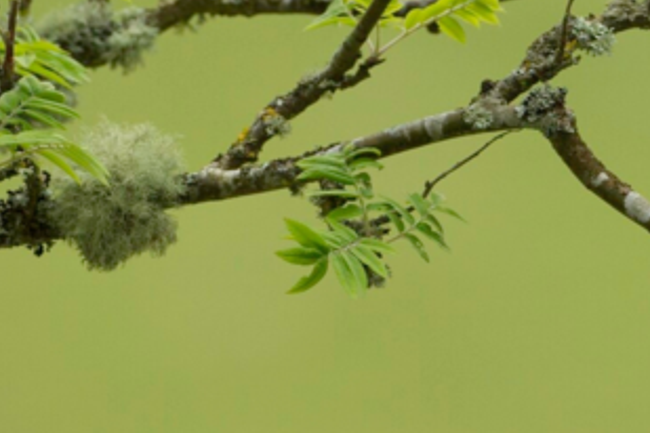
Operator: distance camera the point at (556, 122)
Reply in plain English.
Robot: Roughly 113.9 cm from the viewpoint.
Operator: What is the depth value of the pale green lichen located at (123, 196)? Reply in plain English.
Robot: It's about 121.8 cm away.
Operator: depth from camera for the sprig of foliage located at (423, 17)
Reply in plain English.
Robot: About 122.4 cm from the camera.
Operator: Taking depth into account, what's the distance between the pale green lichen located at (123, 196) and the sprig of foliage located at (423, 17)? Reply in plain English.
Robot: They're about 23.7 cm apart.
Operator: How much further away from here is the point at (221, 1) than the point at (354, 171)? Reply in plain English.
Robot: About 35.8 cm further away.
